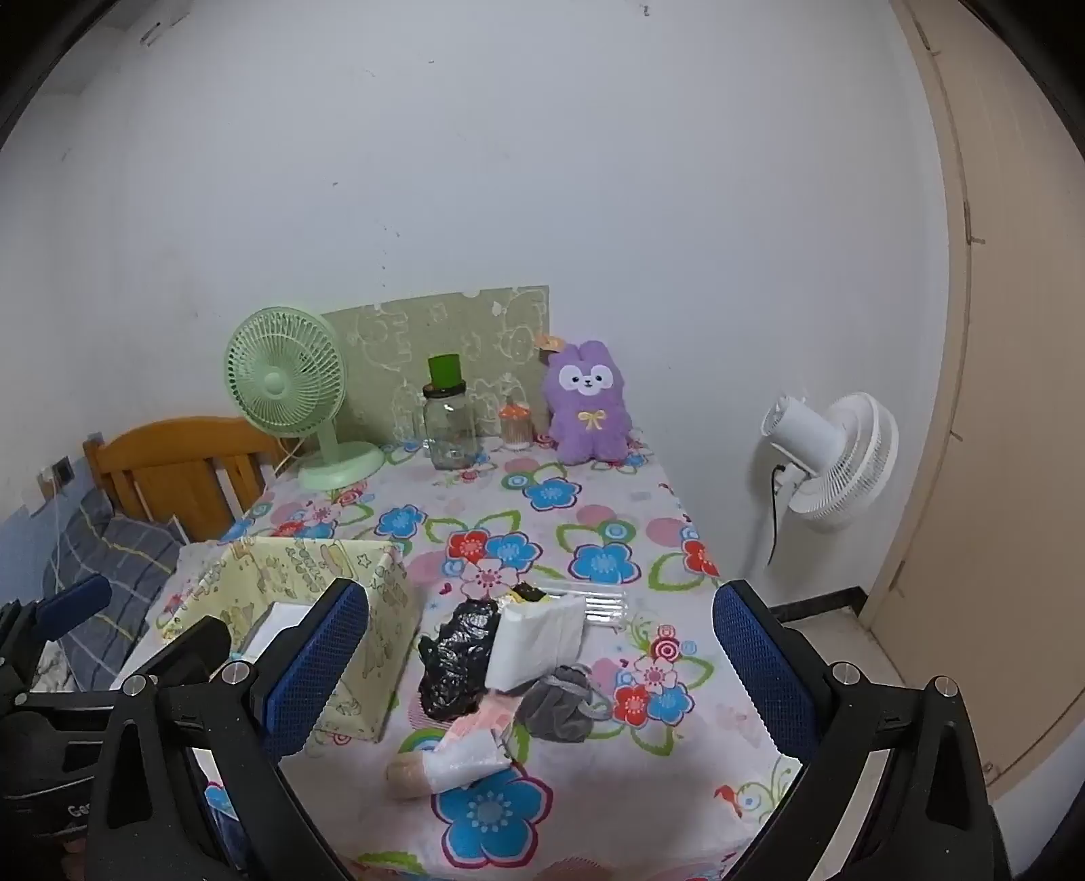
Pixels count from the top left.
To fit around the purple plush bunny located at (582,387), the fingers should spread 124 millimetres.
Seen from the camera, the grey drawstring pouch located at (555,707) lies at a depth of 271 millimetres.
